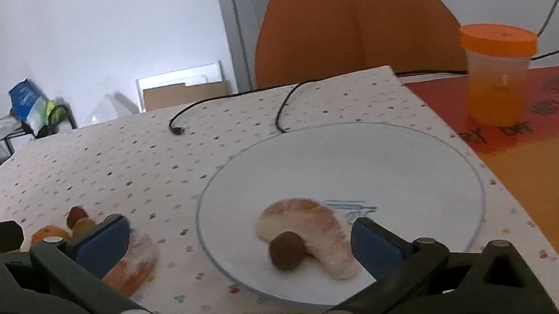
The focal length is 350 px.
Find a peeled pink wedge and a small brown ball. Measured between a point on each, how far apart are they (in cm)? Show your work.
Peeled pink wedge: at (310, 233), depth ≈ 22.4 cm
Small brown ball: at (286, 248), depth ≈ 21.4 cm
Difference across the image ≈ 1.8 cm
Depth difference = 22.4 - 21.4 = 1.0 cm
Distance = √(difference across the image² + depth difference²) = √(1.8² + 1.0²) = 2.1 cm
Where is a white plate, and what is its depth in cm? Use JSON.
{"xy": [414, 154], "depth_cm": 26.9}
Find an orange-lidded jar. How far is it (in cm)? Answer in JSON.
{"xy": [496, 80], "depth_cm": 30.3}
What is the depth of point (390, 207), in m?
0.25
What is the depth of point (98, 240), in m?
0.10
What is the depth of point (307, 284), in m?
0.20
